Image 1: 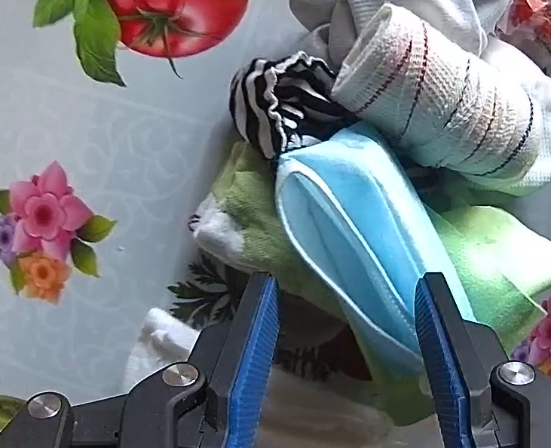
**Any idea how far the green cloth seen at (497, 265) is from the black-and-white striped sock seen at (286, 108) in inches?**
3.6

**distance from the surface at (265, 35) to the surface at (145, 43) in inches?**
2.1

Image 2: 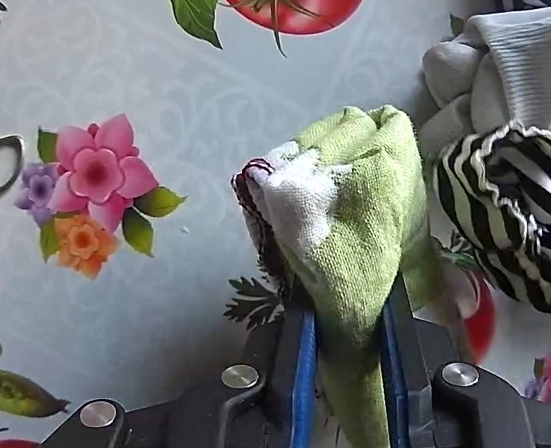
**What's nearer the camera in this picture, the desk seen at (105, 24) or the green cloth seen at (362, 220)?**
green cloth

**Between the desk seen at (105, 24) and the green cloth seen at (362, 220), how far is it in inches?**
4.9

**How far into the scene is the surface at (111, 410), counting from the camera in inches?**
3.0

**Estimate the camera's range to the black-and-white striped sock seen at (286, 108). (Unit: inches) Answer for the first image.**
5.9

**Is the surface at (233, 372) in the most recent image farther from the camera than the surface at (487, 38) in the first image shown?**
No.

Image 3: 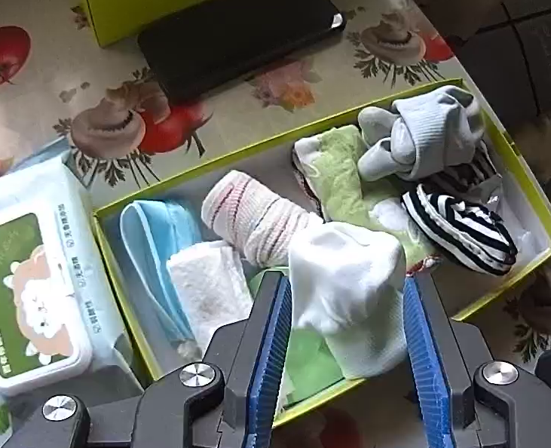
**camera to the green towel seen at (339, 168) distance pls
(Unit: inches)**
10.9

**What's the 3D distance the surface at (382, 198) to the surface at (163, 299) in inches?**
5.8

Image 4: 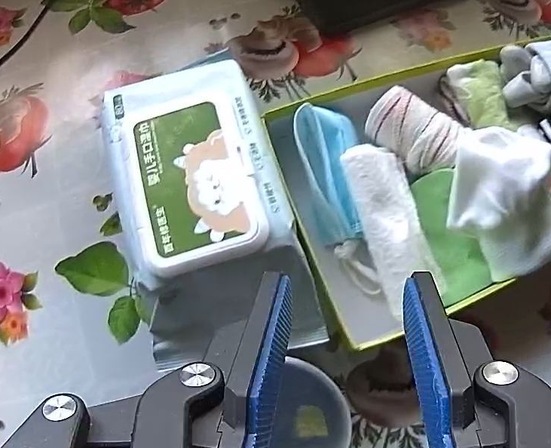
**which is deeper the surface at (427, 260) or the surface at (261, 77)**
surface at (261, 77)

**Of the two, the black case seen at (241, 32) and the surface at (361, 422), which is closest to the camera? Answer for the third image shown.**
surface at (361, 422)

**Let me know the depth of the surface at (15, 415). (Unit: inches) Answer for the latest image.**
10.1

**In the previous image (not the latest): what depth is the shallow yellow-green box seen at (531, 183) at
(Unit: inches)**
11.7

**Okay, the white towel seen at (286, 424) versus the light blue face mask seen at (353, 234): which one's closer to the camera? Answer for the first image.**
light blue face mask

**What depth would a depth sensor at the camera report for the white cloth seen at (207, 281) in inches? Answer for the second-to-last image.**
9.7

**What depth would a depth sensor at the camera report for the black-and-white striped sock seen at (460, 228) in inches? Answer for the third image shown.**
10.3

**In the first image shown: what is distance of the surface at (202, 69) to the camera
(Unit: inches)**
7.6

